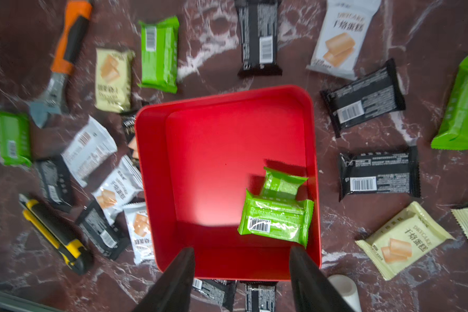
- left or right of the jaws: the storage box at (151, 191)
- left
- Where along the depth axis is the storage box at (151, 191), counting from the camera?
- roughly 207mm
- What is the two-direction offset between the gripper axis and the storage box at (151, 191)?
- 106mm left and 40mm down
